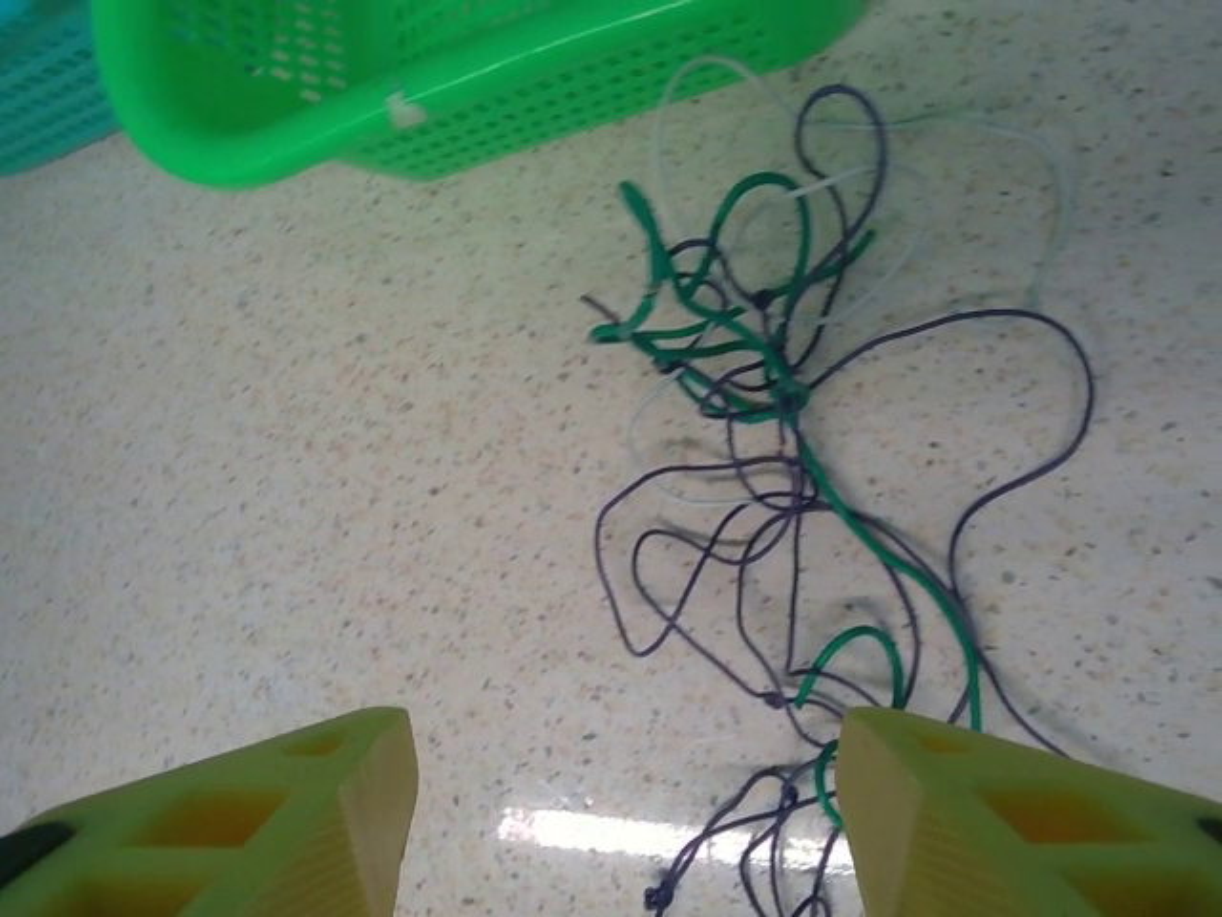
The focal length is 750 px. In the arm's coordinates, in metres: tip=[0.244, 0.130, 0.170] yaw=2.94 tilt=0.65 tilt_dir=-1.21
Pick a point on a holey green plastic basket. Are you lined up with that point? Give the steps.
Holey green plastic basket: pixel (480, 86)
Spot straight below the gripper: (810, 608)
Gap right in the image ~ -0.060 m
Gap up in the image ~ 0.134 m
Image right, in the arm's axes = (cos(yaw), sin(yaw)) = (cos(2.94), sin(2.94)) = (-0.980, 0.200)
Image up, in the arm's axes = (-sin(yaw), cos(yaw)) = (-0.200, -0.980)
Move = gap right * image right + gap up * image up = -0.060 * (-0.980, 0.200) + 0.134 * (-0.200, -0.980) = (0.032, -0.143) m
Goal = tip + move = (0.244, 0.130) + (0.032, -0.143) = (0.276, -0.013) m
Distance to move = sqrt(0.032**2 + (-0.143)**2) = 0.147 m
Lined up (within 0.02 m)? 0.147 >= 0.02, so no
